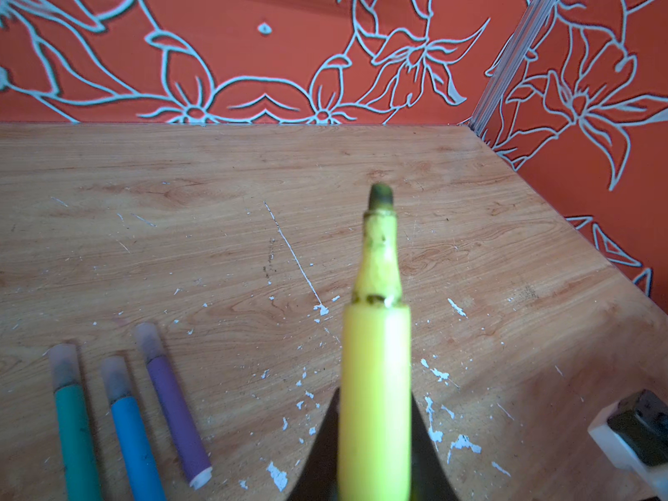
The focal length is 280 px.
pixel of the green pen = x=77, y=433
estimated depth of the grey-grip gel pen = no grey-grip gel pen visible
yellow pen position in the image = x=375, y=347
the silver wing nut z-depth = silver wing nut not visible
